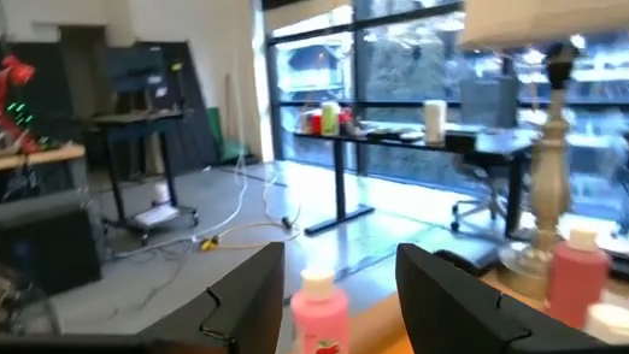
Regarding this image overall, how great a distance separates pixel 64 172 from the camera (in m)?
2.511

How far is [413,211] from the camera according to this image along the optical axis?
341.3cm

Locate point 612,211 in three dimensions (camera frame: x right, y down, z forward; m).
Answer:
(2.169, 0.252, 2.867)

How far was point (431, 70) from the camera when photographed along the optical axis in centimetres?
383.2

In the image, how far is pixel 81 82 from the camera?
9.489ft

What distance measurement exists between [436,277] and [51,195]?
9.596ft

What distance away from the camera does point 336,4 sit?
4342 mm

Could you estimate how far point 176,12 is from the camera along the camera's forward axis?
174.21 inches

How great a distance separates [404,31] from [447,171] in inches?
56.96

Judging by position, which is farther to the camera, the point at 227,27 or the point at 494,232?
the point at 227,27

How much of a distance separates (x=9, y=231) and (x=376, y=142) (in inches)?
84.47

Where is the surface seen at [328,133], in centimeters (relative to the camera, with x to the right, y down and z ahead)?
(8.9, -29.1, 262.6)

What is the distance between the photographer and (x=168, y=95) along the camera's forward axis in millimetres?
3033

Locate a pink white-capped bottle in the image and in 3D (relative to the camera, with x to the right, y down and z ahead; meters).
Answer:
(322, 329), at (0.006, 0.130, 0.327)

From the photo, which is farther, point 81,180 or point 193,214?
point 193,214

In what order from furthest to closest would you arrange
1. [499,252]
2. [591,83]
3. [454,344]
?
[591,83] > [499,252] > [454,344]

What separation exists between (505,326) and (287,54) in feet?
16.965

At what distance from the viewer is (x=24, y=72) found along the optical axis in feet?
7.701
